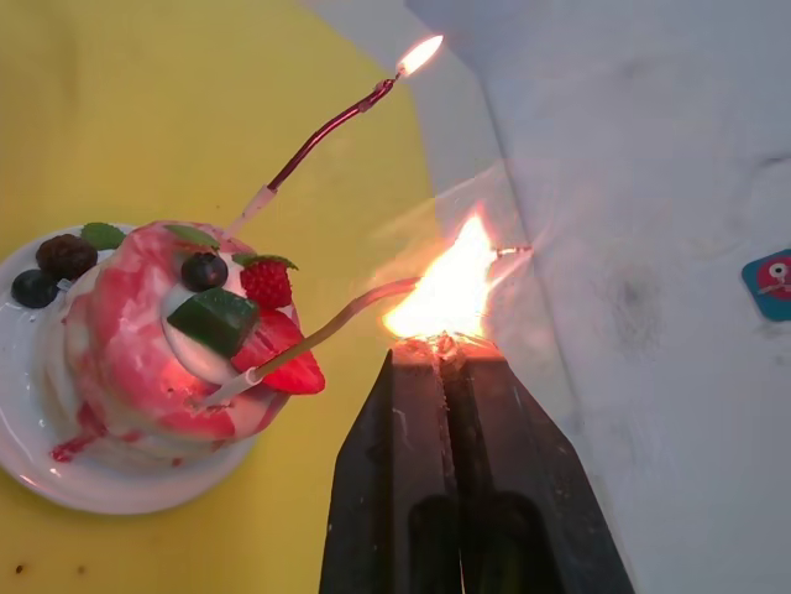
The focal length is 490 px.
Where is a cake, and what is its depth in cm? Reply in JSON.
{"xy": [157, 316], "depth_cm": 15.4}
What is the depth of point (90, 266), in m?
0.191
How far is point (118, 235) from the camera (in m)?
0.208
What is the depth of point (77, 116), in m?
0.233
